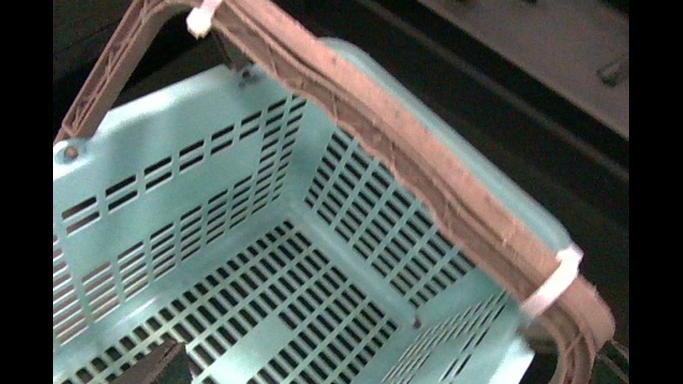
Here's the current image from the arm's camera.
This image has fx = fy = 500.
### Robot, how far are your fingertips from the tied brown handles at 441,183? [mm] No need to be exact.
119 mm

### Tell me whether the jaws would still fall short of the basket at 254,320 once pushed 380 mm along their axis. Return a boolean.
False

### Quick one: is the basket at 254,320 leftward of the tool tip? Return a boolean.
True

